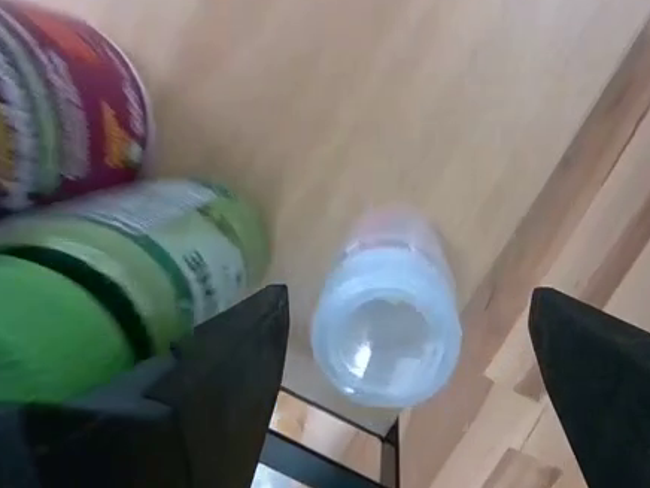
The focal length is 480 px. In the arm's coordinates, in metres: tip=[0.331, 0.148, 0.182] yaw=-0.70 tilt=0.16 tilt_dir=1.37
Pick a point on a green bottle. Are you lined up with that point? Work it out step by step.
Green bottle: at (75, 290)
Going straight down, the gripper lands at: (420, 311)
Offset right in the image ≈ -0.056 m
Offset up in the image ≈ 0.015 m
Image right, in the arm's axes = (cos(yaw), sin(yaw)) = (cos(-0.70), sin(-0.70)) = (0.765, -0.644)
Image up, in the arm's axes = (-sin(yaw), cos(yaw)) = (0.644, 0.765)
Move = offset right * image right + offset up * image up = -0.056 * (0.765, -0.644) + 0.015 * (0.644, 0.765) = (-0.033, 0.048) m
New position = tip + move = (0.331, 0.148) + (-0.033, 0.048) = (0.298, 0.196) m
Distance to move = sqrt((-0.033)^2 + 0.048^2) = 0.058 m
Lined up (within 0.02 m)? 0.058 >= 0.02, so no
